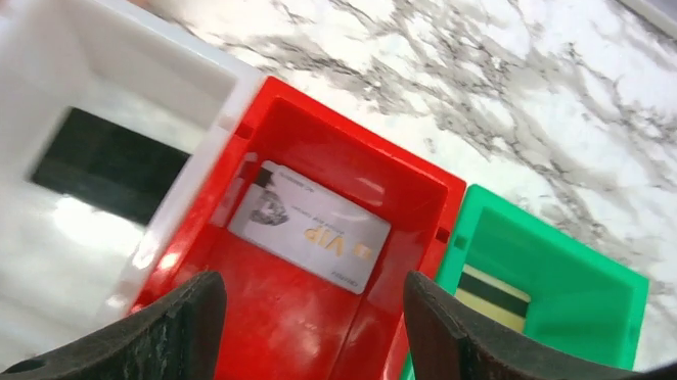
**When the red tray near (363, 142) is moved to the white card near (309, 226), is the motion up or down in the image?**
Down.

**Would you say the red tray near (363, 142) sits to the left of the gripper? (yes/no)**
No.

